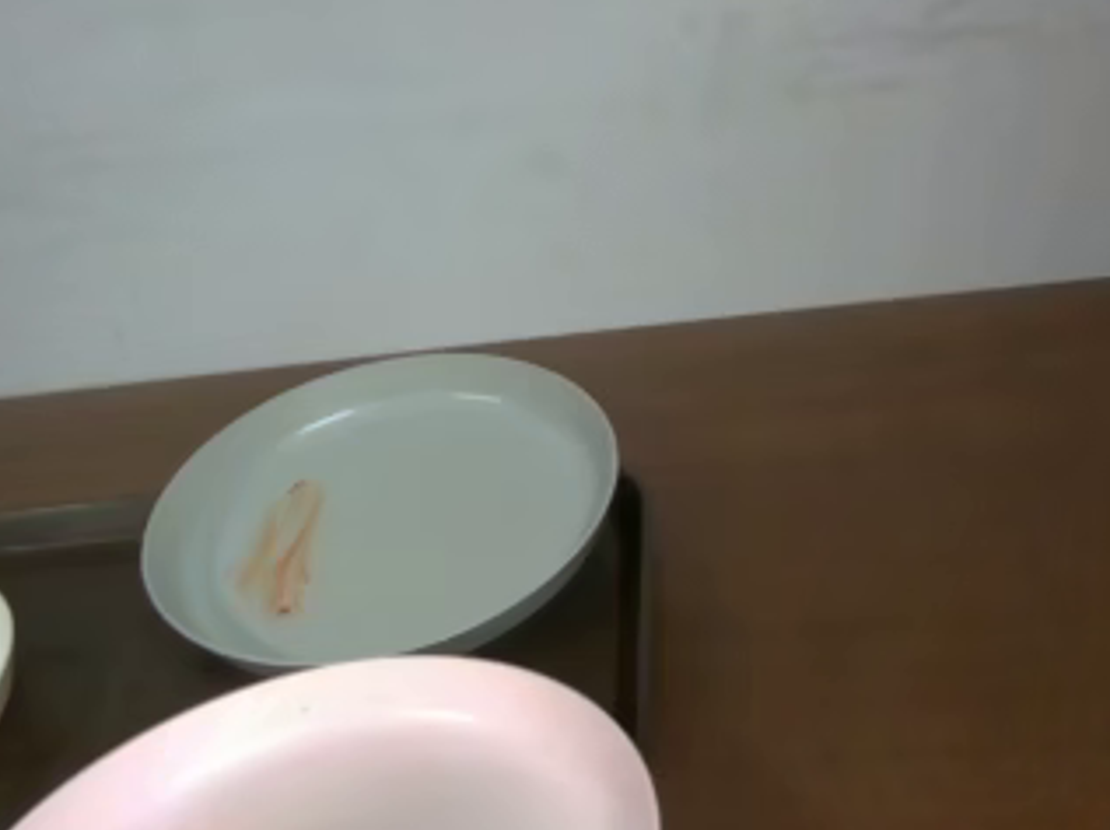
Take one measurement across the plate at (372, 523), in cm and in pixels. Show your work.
Actual size ≈ 18.5 cm
Edges: (143, 536), (613, 484)
Size in the image = √((613 − 143)² + (536 − 484)²) = 473 px
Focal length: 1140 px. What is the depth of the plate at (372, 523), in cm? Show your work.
Depth = focal length × actual size / size in the image = 1140 × 18.5 / 473 = 44.6 cm
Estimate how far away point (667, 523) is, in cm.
45.0
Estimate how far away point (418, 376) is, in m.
0.514
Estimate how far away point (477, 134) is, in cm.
58.1
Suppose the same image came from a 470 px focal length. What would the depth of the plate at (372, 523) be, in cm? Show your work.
Depth = focal length × actual size / size in the image = 470 × 18.5 / 473 = 18.4 cm
